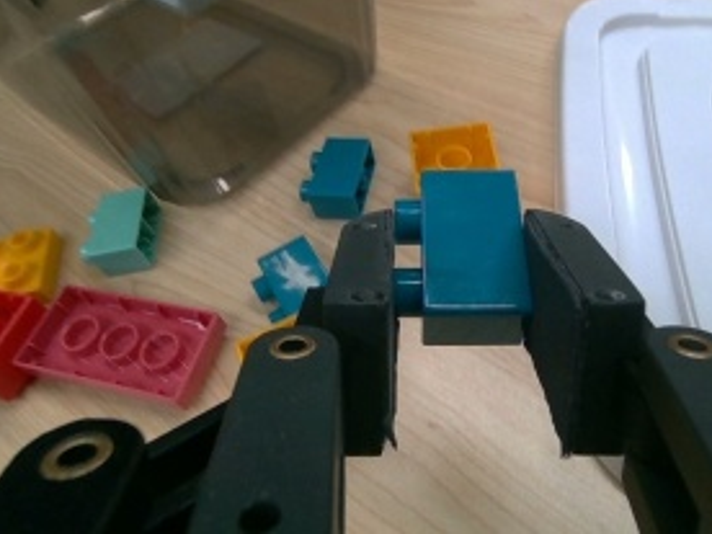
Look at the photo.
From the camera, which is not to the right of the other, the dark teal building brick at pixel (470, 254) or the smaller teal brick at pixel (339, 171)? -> the smaller teal brick
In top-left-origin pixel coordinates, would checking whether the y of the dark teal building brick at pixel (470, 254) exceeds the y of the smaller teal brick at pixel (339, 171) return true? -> yes
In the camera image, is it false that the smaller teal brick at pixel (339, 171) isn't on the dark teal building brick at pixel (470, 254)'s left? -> yes
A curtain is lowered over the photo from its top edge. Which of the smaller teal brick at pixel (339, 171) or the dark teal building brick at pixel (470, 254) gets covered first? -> the smaller teal brick
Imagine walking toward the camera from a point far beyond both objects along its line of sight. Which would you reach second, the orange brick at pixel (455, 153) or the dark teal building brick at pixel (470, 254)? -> the dark teal building brick
